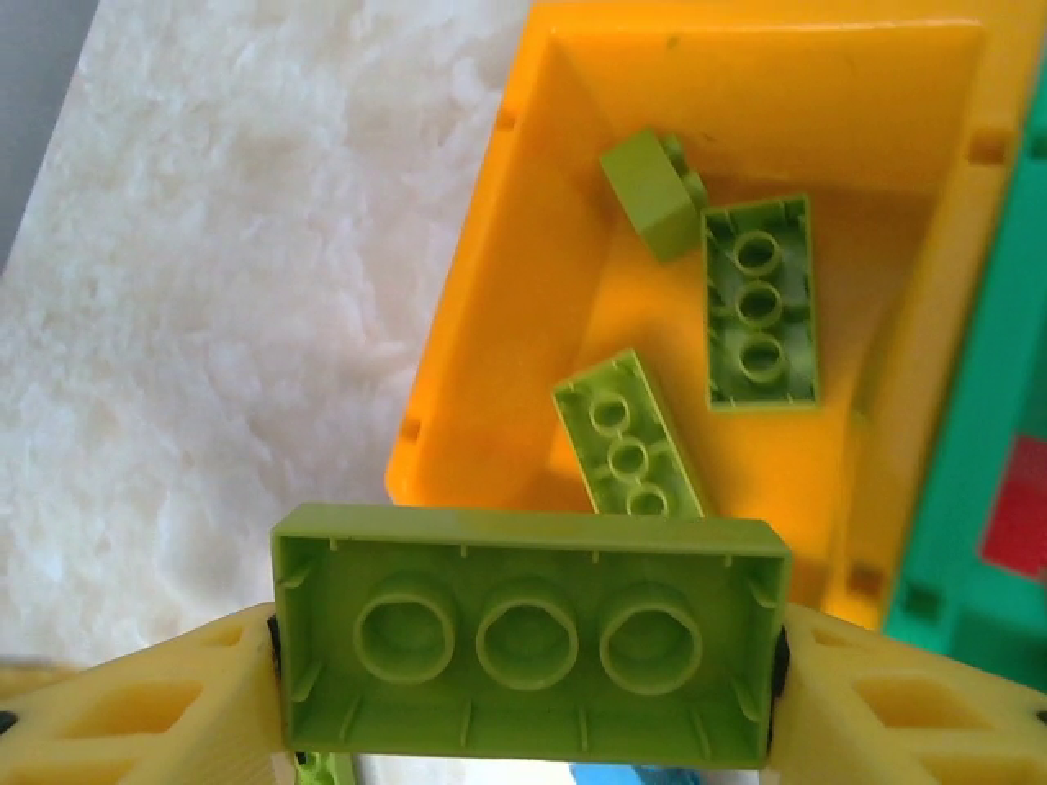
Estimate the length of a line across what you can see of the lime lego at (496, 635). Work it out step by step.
Real size ≈ 6.2 cm
Opposite edges: (281, 630), (777, 642)
Size in the image = √((777 - 281)² + (642 - 630)²) = 496 px
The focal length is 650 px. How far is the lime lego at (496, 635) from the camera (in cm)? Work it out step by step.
Distance = focal length × real size / size in the image = 650 × 6.2 / 496 = 8.1 cm
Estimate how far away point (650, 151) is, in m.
0.204
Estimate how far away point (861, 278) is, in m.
0.201
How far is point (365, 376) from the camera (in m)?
0.286
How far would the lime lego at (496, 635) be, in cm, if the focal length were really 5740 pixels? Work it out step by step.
Distance = focal length × real size / size in the image = 5740 × 6.2 / 496 = 71.8 cm
